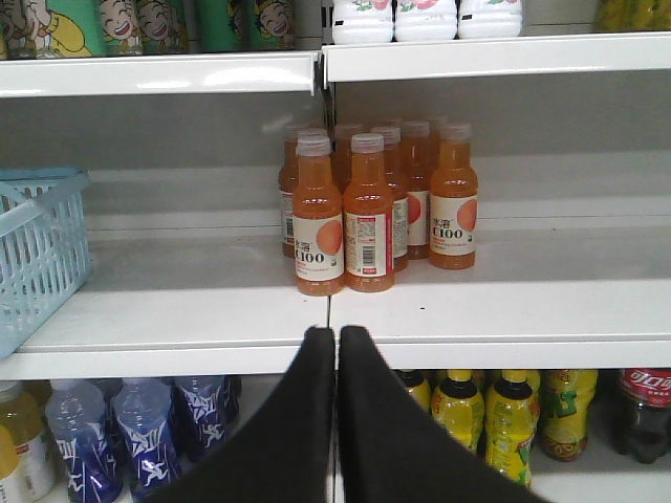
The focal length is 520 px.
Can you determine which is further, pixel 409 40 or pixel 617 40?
pixel 409 40

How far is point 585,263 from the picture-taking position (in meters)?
0.727

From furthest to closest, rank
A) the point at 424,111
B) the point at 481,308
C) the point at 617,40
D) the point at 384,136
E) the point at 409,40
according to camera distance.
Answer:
the point at 424,111
the point at 384,136
the point at 481,308
the point at 409,40
the point at 617,40

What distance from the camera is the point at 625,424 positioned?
0.762 m

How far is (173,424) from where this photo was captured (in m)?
0.729

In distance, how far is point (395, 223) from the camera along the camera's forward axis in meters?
0.686

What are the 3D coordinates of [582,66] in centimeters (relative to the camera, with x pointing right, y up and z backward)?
(21.2, 14.4, -44.4)

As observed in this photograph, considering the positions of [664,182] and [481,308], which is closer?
[481,308]

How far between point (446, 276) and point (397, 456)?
65.0cm

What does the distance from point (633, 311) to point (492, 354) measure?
0.608ft

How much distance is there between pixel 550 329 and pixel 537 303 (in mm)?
62

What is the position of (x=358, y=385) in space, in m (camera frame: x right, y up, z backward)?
(0.004, -0.026, -0.090)

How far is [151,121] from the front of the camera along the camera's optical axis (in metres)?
0.826

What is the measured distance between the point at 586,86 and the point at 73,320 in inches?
30.95

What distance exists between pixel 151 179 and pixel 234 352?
41.8 centimetres

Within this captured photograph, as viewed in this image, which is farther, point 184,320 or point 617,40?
point 184,320

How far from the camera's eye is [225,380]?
0.811 meters

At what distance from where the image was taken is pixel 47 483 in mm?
736

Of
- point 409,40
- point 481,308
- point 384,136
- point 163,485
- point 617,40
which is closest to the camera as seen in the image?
point 617,40

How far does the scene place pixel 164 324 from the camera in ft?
1.999

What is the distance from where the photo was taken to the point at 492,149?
830 mm

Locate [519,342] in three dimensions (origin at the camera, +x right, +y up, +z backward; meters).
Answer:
(0.196, -0.114, -0.549)

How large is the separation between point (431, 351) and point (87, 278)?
48.2 cm
